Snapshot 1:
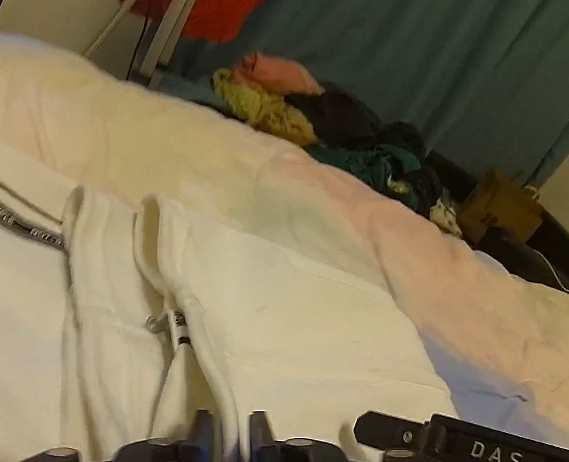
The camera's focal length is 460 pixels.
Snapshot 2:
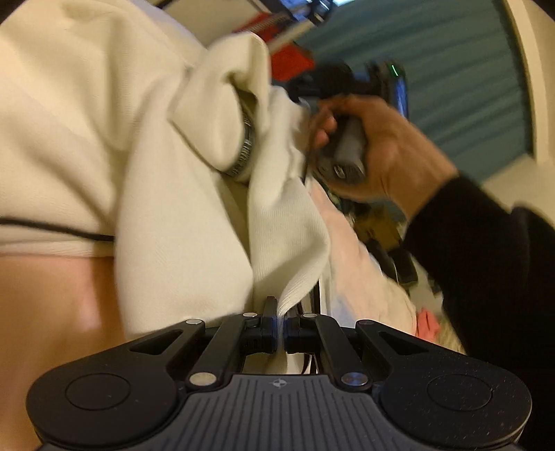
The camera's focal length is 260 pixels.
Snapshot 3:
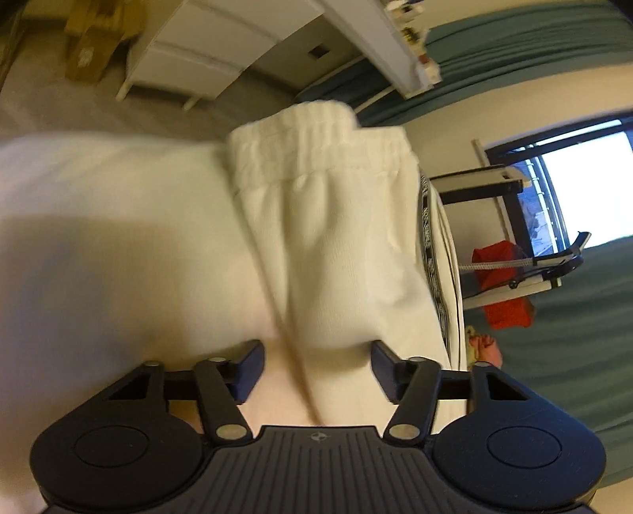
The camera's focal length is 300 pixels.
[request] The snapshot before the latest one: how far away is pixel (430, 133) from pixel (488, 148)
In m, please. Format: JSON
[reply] {"estimate_m": 0.64}
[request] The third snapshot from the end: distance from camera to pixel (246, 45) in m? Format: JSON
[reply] {"estimate_m": 1.58}
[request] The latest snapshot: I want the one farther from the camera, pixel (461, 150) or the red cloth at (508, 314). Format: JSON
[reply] {"estimate": "pixel (461, 150)"}
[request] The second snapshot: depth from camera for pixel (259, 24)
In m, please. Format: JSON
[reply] {"estimate_m": 0.85}
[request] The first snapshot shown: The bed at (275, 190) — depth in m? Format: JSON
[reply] {"estimate_m": 0.55}
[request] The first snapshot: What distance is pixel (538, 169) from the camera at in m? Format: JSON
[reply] {"estimate_m": 1.94}
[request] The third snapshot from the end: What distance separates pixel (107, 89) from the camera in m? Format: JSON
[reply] {"estimate_m": 0.51}
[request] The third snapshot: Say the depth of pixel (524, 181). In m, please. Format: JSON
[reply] {"estimate_m": 0.74}
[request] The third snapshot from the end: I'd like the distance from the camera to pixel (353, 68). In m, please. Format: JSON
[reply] {"estimate_m": 1.66}
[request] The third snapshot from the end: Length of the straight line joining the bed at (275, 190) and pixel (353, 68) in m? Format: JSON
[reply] {"estimate_m": 1.28}
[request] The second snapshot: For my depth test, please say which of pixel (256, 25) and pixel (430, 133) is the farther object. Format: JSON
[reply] {"estimate": "pixel (430, 133)"}
